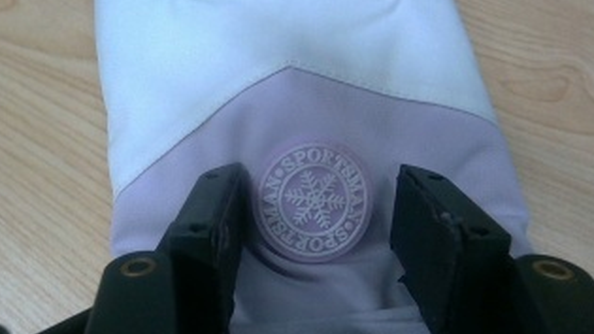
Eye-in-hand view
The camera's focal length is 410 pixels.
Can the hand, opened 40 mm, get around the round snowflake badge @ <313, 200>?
yes
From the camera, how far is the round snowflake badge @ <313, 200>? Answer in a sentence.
From the viewpoint of this photo, the round snowflake badge @ <313, 200> is 98 mm away.
